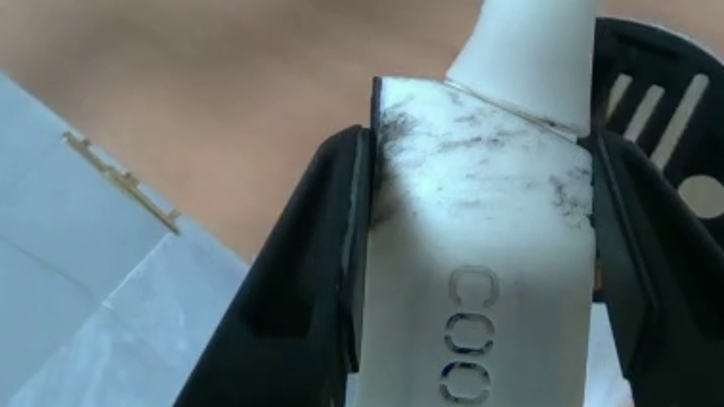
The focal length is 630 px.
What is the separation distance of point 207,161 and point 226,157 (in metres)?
0.017

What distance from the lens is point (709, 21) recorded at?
1.553 feet

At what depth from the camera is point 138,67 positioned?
0.621 meters

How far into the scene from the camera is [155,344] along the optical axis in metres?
1.418

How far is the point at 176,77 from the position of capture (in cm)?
59.9

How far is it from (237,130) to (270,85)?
5.3 centimetres

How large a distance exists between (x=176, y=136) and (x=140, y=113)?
55 mm

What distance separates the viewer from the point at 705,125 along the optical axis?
25.0 cm

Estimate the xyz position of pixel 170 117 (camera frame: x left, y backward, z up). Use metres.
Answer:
(0.168, -0.574, 0.078)

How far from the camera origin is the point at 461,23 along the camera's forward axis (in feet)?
1.769

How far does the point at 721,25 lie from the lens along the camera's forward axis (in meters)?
0.469

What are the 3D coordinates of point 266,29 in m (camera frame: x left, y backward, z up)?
(0.090, -0.601, 0.167)

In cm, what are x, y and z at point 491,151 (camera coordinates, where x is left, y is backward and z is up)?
(-2.9, -13.4, 1.1)

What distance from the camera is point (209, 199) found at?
511 mm

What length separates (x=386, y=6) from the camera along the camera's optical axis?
57.6 centimetres

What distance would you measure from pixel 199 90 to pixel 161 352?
3.168 feet
